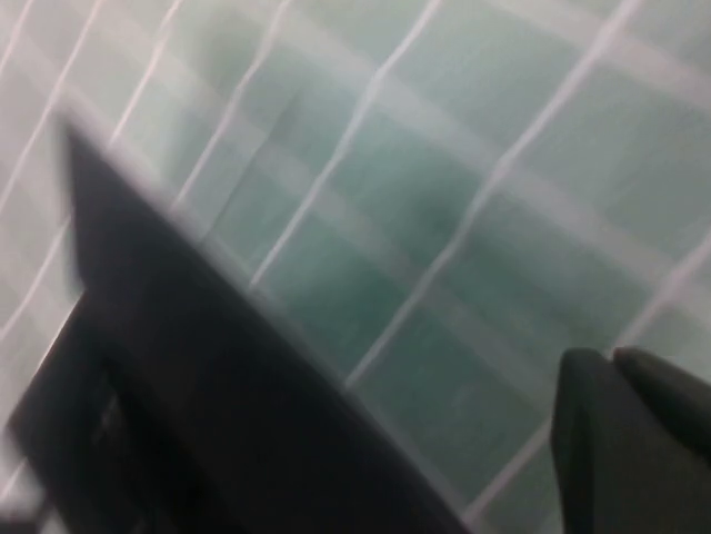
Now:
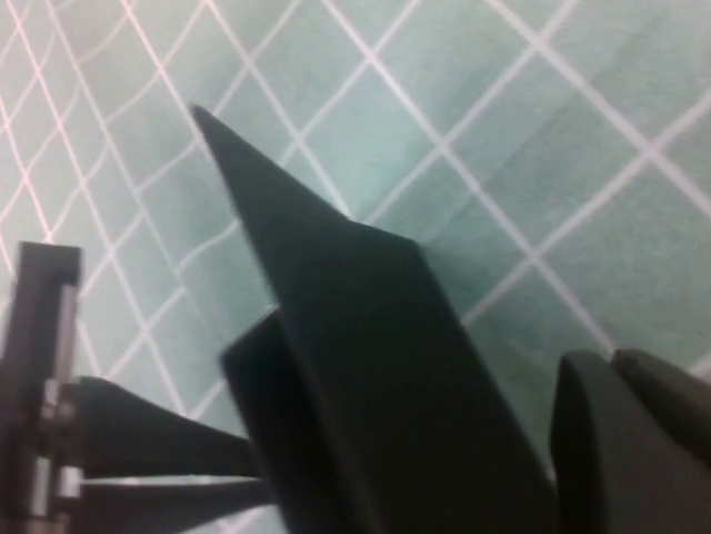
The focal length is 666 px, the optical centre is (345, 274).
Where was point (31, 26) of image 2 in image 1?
out of view
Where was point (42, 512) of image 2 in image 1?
out of view
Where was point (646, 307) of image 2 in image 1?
[356, 299]
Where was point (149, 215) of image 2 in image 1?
out of view
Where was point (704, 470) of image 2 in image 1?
on the gripper
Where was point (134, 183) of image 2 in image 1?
out of view
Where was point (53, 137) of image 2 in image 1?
out of view
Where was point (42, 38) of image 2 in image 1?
out of view
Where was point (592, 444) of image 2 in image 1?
on the gripper
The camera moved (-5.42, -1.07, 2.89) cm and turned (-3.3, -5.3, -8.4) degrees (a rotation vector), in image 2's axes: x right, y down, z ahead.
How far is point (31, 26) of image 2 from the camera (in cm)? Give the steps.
Same point in image 1: out of view, so can't triangulate
Estimated depth: about 41.5 cm
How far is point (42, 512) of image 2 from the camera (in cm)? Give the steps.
Same point in image 1: out of view, so can't triangulate
Estimated depth: about 18.5 cm
